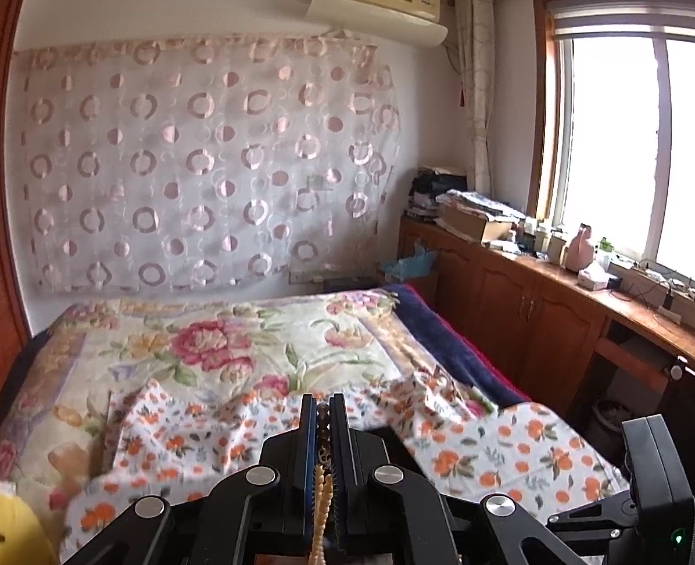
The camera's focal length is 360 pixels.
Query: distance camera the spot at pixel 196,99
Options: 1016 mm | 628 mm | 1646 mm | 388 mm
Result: 1646 mm
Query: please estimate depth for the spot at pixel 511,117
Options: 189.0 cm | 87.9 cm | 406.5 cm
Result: 189.0 cm
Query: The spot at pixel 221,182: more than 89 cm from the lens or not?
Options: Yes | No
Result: Yes
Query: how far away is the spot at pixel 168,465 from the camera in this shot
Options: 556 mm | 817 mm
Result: 556 mm
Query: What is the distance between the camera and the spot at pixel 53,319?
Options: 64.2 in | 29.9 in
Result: 64.2 in
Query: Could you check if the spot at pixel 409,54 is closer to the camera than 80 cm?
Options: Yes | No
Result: No
